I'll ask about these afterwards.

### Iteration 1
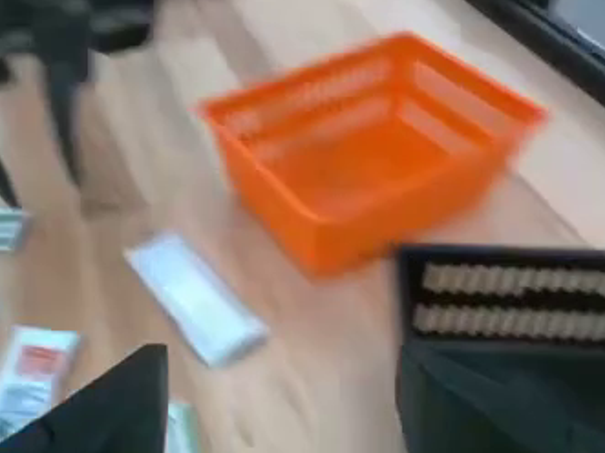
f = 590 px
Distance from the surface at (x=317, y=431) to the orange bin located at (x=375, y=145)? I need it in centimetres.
20.5 centimetres
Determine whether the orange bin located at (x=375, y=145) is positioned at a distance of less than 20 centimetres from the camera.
no
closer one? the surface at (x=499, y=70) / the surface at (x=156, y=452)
the surface at (x=156, y=452)
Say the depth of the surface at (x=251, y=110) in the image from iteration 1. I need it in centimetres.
34.2 centimetres
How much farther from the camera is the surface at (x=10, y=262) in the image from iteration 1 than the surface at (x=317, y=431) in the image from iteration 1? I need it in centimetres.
6.0 centimetres

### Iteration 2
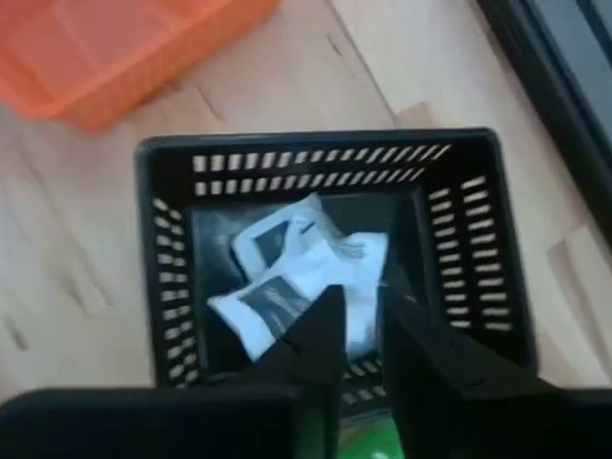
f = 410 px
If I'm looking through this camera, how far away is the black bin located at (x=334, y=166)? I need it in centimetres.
19.0 centimetres
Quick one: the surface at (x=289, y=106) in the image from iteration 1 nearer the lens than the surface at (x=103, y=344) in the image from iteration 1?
no

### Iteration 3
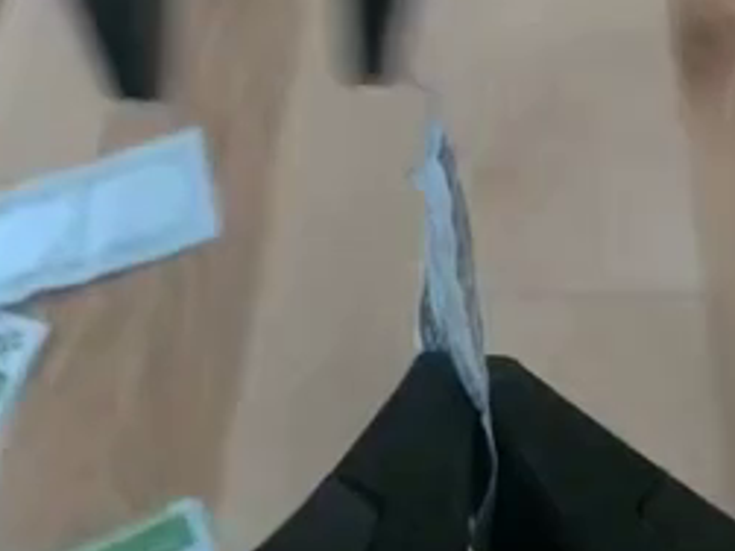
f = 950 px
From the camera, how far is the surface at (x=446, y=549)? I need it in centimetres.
6.4 centimetres
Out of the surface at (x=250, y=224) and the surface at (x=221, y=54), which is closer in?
the surface at (x=250, y=224)
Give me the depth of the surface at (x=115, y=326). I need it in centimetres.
19.7 centimetres
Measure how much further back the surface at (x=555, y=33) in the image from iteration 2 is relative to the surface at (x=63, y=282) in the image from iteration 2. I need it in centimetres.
7.0 centimetres

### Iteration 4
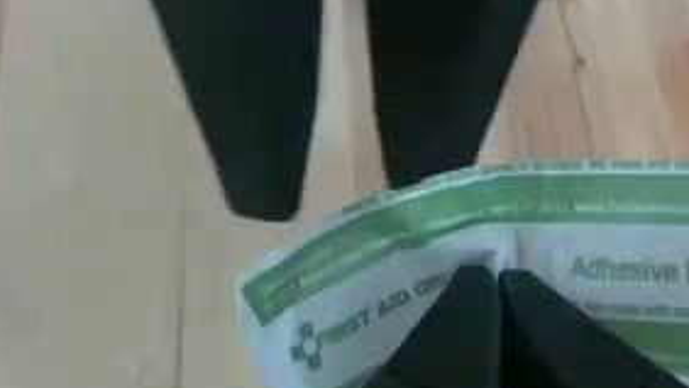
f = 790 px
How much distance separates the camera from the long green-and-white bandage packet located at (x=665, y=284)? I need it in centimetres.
9.8 centimetres
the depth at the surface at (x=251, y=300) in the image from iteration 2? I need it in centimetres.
18.1 centimetres
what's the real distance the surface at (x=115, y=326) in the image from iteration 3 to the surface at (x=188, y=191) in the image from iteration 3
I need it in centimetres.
3.4 centimetres
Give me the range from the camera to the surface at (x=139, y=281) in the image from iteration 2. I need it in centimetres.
19.2 centimetres
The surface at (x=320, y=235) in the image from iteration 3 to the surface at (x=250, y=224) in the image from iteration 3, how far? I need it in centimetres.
1.7 centimetres
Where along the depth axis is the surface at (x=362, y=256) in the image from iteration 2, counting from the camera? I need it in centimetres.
20.0 centimetres
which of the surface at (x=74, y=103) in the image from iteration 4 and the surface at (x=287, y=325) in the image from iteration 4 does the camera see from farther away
the surface at (x=74, y=103) in the image from iteration 4
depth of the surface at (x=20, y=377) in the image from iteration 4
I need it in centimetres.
17.2 centimetres
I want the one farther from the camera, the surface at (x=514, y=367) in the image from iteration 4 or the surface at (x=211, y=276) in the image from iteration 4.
the surface at (x=211, y=276) in the image from iteration 4
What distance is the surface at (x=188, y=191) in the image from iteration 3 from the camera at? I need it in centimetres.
21.1 centimetres
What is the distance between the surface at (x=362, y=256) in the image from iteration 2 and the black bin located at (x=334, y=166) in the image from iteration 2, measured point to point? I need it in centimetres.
4.6 centimetres
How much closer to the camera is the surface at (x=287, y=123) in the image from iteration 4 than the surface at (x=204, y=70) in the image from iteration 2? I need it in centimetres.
11.6 centimetres
